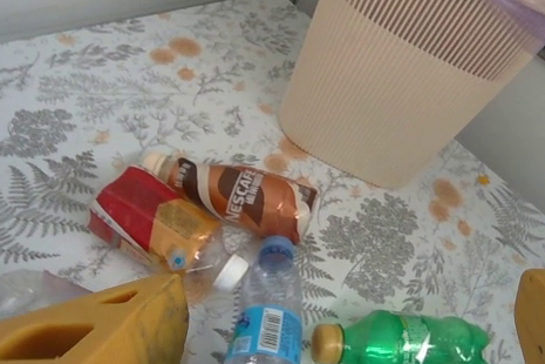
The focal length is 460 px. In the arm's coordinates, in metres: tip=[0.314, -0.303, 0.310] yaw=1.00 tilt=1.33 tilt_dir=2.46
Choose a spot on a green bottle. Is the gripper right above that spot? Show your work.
Green bottle: pixel (410, 348)
Going straight down, the gripper lands: below the image
Error right in the image ~ 0.163 m
Error up in the image ~ 0.116 m
Image right, in the arm's axes = (cos(yaw), sin(yaw)) = (cos(1.00), sin(1.00)) = (0.540, 0.841)
Image up, in the arm's axes = (-sin(yaw), cos(yaw)) = (-0.841, 0.540)
Move = error right * image right + error up * image up = 0.163 * (0.540, 0.841) + 0.116 * (-0.841, 0.540) = (-0.010, 0.200) m
Goal = tip + move = (0.314, -0.303) + (-0.010, 0.200) = (0.304, -0.103) m
Length of the move = sqrt((-0.010)**2 + 0.200**2) = 0.200 m
Lined up (within 0.02 m)? 0.200 >= 0.02, so no
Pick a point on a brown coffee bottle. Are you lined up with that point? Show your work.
Brown coffee bottle: pixel (242, 200)
Going straight down, the gripper lands: below the image
Error right in the image ~ 0.008 m
Error up in the image ~ 0.221 m
Image right, in the arm's axes = (cos(yaw), sin(yaw)) = (cos(1.00), sin(1.00)) = (0.540, 0.841)
Image up, in the arm's axes = (-sin(yaw), cos(yaw)) = (-0.841, 0.540)
Move = error right * image right + error up * image up = 0.008 * (0.540, 0.841) + 0.221 * (-0.841, 0.540) = (-0.182, 0.126) m
Goal = tip + move = (0.314, -0.303) + (-0.182, 0.126) = (0.132, -0.177) m
Length of the move = sqrt((-0.182)**2 + 0.126**2) = 0.221 m
Lined up (within 0.02 m)? 0.221 >= 0.02, so no
